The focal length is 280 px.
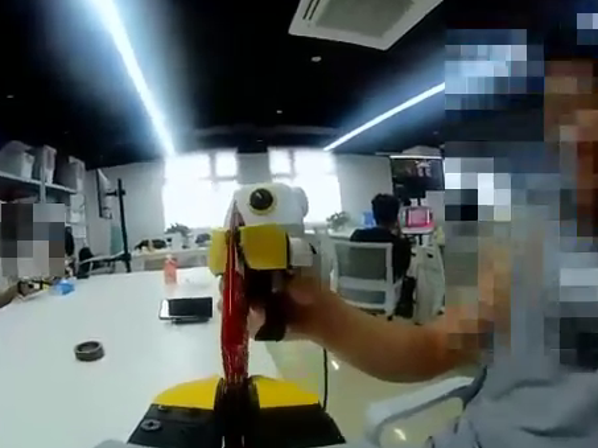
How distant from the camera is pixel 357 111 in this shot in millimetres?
4089

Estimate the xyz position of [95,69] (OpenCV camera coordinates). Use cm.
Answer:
(-187.5, -161.1, 188.3)

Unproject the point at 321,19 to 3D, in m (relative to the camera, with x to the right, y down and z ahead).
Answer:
(0.253, -1.544, 1.693)

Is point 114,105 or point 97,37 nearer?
point 97,37

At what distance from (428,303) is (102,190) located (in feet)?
9.685

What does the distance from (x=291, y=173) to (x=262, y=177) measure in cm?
60.2

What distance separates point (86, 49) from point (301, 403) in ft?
9.280

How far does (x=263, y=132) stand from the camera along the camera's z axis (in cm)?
472.6

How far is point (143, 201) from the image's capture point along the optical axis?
469.7 centimetres

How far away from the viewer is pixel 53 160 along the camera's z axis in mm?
2614

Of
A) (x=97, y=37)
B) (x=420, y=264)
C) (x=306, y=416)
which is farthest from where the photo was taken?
(x=420, y=264)

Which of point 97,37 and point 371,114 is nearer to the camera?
point 97,37

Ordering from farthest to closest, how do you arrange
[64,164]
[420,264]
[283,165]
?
[283,165] > [64,164] > [420,264]

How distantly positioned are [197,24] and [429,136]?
486.8 centimetres

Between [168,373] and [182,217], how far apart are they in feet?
15.902

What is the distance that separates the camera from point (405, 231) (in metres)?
2.822

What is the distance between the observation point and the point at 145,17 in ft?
4.902

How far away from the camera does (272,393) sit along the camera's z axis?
0.091m

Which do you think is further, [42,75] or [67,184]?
[67,184]

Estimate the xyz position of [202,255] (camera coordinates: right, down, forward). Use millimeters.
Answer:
(-1084, 353, 2999)

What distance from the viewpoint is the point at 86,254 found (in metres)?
3.129

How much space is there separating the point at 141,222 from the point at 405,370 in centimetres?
532.8

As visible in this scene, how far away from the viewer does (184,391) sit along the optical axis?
8.5 cm
